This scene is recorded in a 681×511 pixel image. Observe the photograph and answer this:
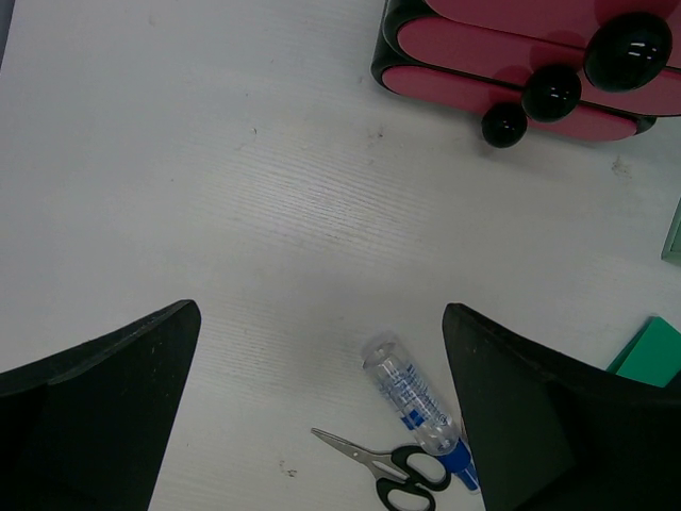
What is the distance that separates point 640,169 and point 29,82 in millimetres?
478

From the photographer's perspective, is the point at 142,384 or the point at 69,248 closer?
the point at 142,384

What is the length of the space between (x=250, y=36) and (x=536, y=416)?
0.325 meters

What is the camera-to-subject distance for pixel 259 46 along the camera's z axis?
0.314 metres

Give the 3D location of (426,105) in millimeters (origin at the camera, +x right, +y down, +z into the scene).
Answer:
(69, -121, 320)

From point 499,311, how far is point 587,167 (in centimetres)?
13.3

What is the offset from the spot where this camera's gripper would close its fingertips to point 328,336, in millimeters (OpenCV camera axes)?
(-1, 41, 177)

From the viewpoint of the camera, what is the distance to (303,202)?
0.321 meters

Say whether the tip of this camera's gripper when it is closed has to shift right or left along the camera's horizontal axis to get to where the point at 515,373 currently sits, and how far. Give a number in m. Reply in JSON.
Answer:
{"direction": "right", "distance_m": 0.045}

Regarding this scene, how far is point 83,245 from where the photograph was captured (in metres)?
0.317

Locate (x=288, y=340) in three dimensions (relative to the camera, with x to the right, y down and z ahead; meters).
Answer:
(-0.037, 0.061, 0.325)

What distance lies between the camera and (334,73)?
317mm

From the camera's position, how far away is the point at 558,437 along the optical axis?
0.241 feet

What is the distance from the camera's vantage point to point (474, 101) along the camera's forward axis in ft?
0.941

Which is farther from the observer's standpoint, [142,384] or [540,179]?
[540,179]

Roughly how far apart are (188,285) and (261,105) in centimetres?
14.9

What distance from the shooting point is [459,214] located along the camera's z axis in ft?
1.065

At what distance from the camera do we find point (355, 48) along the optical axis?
0.316 meters

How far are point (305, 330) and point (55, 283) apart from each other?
0.644 ft

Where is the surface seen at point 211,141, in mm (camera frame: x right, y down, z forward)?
(-95, -92, 316)

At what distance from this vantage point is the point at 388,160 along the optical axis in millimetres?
321

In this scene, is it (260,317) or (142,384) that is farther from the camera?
(260,317)

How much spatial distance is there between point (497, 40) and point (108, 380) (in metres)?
0.224

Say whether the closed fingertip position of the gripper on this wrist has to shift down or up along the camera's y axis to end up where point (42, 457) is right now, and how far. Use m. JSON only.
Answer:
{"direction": "down", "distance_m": 0.017}

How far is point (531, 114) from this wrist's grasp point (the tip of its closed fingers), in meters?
0.173
